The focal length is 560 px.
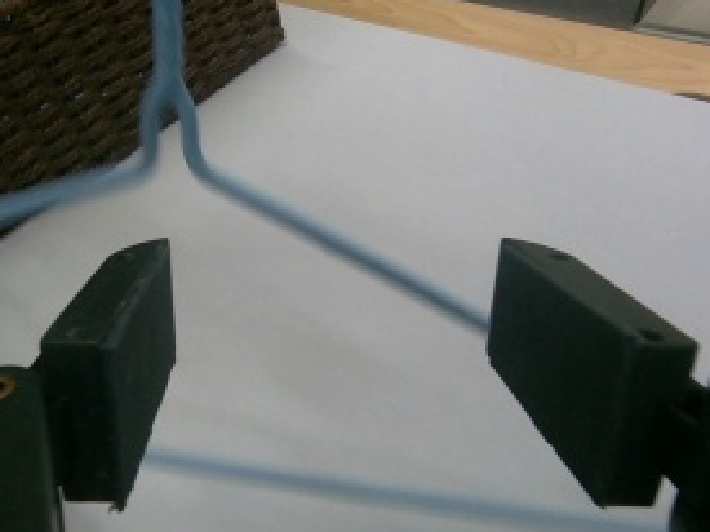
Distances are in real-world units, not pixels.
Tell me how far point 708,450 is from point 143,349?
0.236 feet

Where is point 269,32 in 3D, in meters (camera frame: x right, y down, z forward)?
(-0.066, -0.180, 0.422)

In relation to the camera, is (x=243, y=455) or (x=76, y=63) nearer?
(x=243, y=455)

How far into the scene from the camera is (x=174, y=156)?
0.36 meters

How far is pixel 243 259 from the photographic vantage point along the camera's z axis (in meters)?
0.30

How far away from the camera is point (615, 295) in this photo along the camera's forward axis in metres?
0.09

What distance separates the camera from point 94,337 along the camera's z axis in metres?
0.07

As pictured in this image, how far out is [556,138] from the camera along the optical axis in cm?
34.3

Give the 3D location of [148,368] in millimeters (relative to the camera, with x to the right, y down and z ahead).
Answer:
(-31, 15, 80)

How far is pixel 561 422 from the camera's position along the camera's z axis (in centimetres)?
8.7

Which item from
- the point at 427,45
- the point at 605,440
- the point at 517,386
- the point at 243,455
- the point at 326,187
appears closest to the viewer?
the point at 605,440

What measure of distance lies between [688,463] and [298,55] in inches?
16.16

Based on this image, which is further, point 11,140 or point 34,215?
point 34,215

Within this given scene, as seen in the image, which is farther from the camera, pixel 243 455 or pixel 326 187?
pixel 326 187

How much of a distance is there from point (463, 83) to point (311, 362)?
0.23 metres

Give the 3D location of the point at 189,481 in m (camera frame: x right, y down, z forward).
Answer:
(-0.069, 0.089, 0.226)

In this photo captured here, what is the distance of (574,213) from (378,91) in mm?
160

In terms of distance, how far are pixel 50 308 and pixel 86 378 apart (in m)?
0.26

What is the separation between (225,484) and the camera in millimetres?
225

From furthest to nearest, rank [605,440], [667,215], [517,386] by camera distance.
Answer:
1. [667,215]
2. [517,386]
3. [605,440]

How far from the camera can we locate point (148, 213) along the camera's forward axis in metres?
0.33

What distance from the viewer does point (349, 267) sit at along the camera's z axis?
293 millimetres

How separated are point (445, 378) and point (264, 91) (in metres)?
0.26
